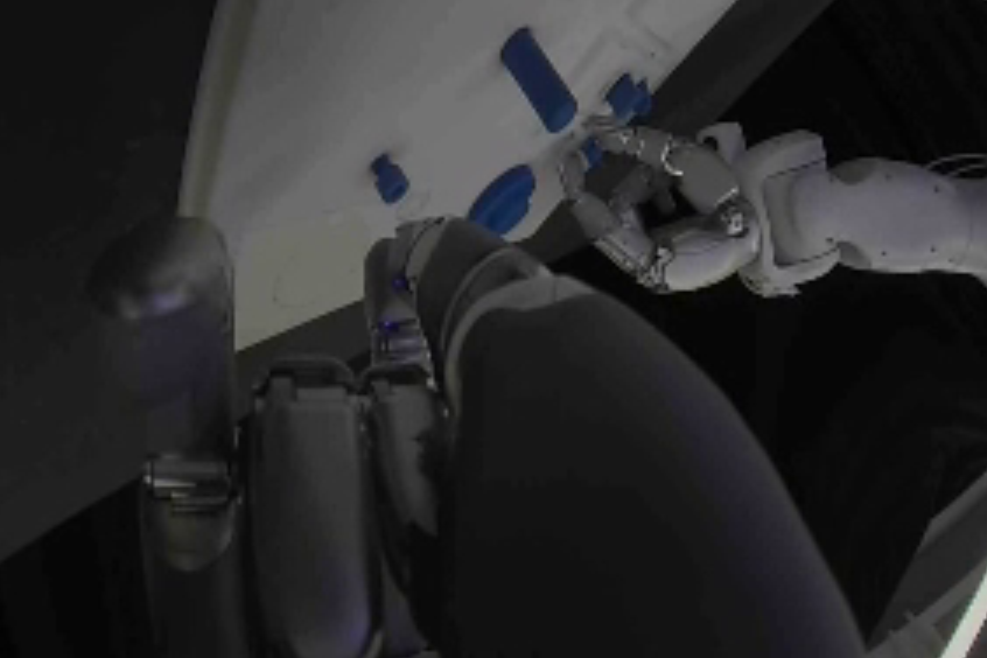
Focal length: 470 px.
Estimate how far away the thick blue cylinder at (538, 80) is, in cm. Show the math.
Actual size ≈ 3.8 cm
Edges: (511, 39), (567, 124)
Size in the image = sqrt((567 - 511)^2 + (124 - 39)^2) = 102 px
Depth = focal length * actual size / size in the image = 470 * 3.8 / 102 = 17.5 cm
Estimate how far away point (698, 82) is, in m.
0.459
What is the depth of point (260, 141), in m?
0.129
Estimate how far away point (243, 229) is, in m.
0.152
